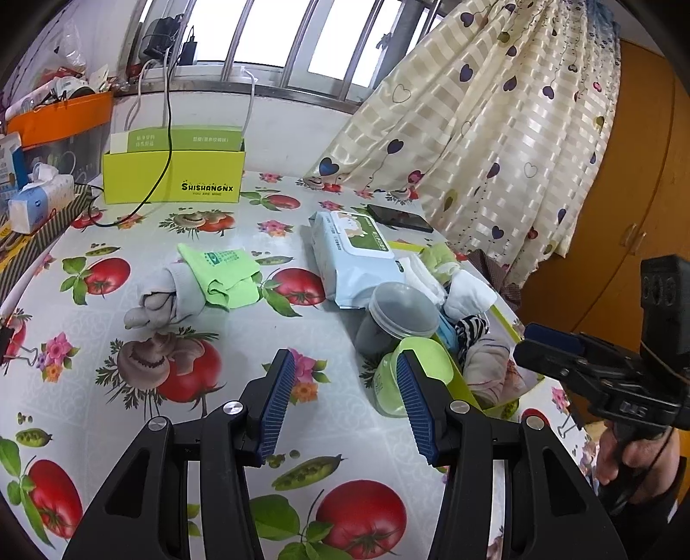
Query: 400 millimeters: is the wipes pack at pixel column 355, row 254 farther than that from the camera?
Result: no
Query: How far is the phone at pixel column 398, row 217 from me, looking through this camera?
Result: The phone at pixel column 398, row 217 sits about 58.5 centimeters away.
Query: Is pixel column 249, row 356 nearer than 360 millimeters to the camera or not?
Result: yes
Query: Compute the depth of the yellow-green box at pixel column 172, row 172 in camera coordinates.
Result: The yellow-green box at pixel column 172, row 172 sits about 34.5 centimeters away.
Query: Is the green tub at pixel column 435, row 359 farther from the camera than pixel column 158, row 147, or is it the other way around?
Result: It would be pixel column 158, row 147.
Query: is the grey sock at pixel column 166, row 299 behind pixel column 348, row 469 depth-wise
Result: yes
